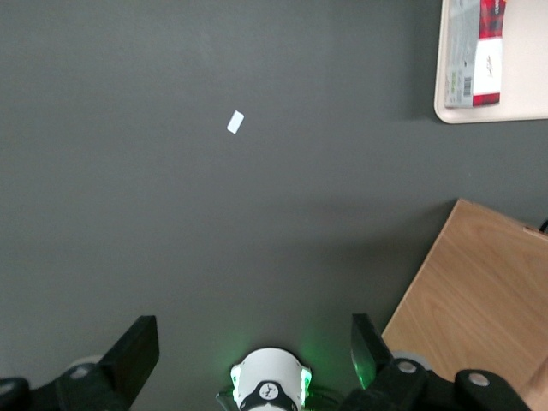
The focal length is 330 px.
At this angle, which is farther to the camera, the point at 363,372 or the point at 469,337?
the point at 469,337

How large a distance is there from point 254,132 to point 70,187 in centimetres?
38.0

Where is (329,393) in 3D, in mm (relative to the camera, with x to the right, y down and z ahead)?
(125, 434, 782)

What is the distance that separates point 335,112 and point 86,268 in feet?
1.966

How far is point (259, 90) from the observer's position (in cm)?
58.9

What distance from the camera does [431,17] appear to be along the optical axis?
21.58 inches

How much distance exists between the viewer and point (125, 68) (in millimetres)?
582

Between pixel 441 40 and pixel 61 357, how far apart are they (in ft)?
3.373

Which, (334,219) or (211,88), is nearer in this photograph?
(211,88)

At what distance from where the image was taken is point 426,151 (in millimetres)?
612

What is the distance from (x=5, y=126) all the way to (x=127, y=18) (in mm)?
310

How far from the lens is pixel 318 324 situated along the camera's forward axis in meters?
0.727

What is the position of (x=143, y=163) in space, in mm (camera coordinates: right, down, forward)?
(-254, -88, 632)

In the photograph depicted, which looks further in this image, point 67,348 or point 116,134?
point 67,348

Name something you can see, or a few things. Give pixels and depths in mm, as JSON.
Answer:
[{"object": "box", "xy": [479, 51], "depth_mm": 474}, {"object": "tray", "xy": [514, 103], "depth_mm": 581}]

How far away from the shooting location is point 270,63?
57.5cm

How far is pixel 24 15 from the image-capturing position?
564 mm

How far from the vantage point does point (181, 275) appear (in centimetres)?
69.9
